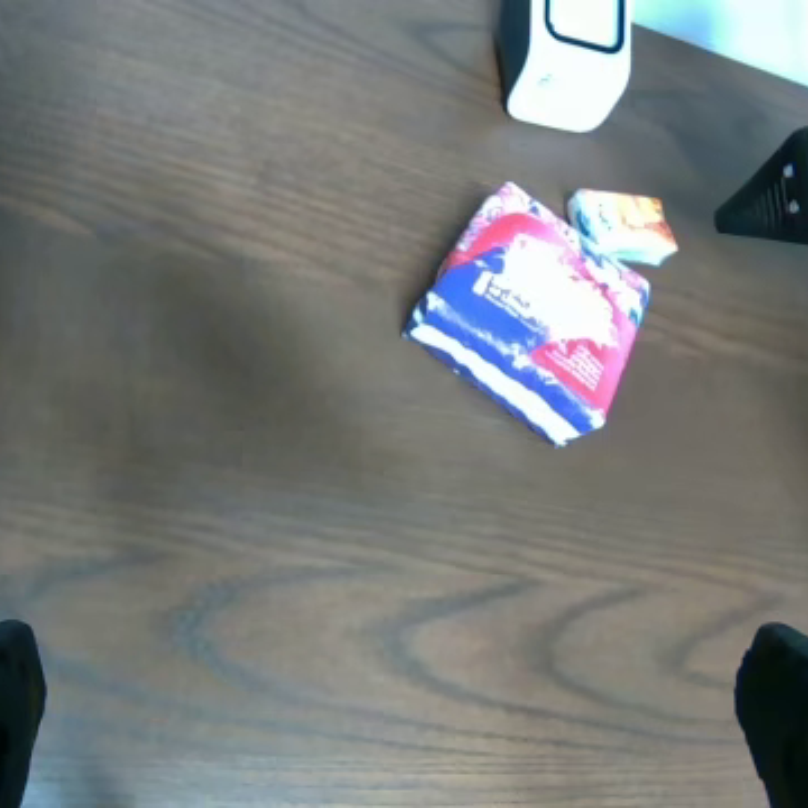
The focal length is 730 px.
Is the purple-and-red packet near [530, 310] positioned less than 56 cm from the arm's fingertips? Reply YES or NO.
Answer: YES.
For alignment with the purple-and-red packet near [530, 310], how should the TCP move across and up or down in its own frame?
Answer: Right by 8.7 cm; down by 7.3 cm.
